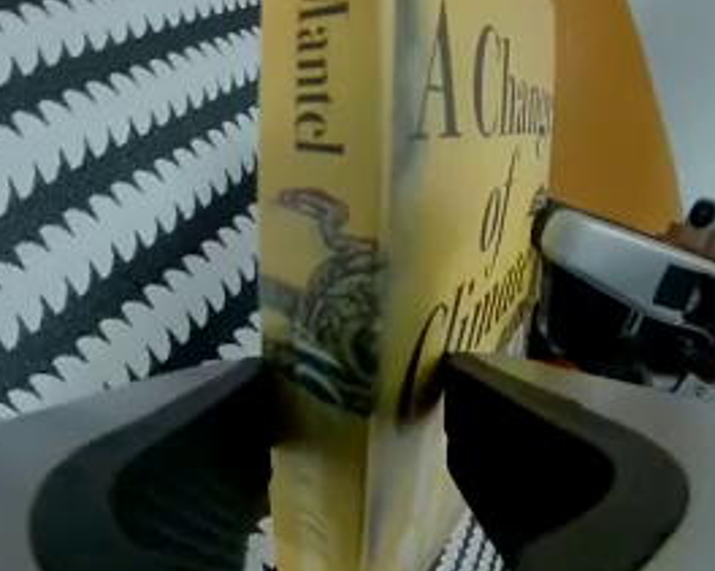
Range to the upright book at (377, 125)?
6.4 centimeters
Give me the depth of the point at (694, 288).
15.7 centimeters
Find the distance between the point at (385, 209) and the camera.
7.0 centimeters
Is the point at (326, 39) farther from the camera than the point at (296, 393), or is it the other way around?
The point at (296, 393)
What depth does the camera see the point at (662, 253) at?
15.9 centimeters
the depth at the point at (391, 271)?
7.6 centimeters
